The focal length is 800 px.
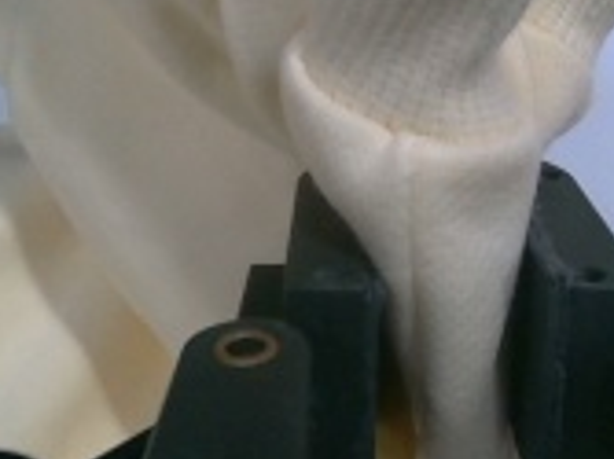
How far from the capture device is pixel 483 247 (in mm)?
81

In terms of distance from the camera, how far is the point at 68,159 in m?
0.148

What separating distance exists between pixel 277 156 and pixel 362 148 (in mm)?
30

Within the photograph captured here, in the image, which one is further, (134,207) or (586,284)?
(134,207)

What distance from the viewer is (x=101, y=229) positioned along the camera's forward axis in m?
0.152

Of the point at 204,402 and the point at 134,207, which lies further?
the point at 134,207

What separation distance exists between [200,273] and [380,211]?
0.201ft

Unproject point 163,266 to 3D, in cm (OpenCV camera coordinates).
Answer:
(-2.5, 0.6, 14.1)

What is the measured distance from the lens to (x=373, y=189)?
78 millimetres

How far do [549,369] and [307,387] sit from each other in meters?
0.027

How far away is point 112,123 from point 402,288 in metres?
0.068

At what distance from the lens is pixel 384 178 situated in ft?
0.253

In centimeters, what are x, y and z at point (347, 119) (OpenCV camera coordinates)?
(0.4, -1.1, 7.8)

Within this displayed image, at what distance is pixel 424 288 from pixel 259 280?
0.059ft

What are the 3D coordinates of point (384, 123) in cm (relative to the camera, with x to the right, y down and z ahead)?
(0.8, -1.0, 7.7)

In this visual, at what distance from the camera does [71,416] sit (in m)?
0.180

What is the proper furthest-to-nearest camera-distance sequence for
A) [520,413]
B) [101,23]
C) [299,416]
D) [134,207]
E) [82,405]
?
[82,405] → [134,207] → [101,23] → [520,413] → [299,416]

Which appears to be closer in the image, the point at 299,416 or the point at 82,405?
the point at 299,416

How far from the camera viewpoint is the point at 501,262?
0.271 ft

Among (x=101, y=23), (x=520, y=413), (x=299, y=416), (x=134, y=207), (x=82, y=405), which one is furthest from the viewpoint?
(x=82, y=405)

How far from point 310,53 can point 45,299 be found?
0.137m

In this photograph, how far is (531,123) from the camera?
80mm

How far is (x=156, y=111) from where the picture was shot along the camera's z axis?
0.394ft
